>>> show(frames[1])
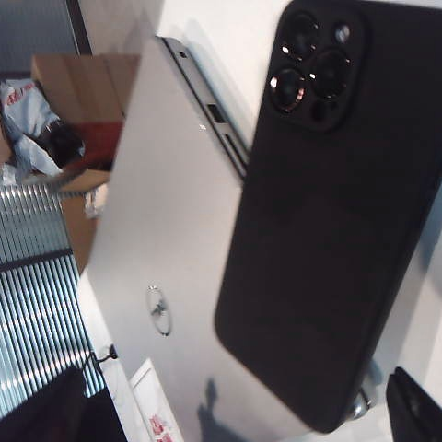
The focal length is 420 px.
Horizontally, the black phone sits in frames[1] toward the right.
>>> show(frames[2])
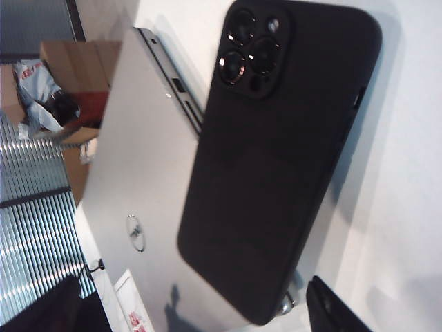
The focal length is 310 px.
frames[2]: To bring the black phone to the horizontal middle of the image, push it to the left.
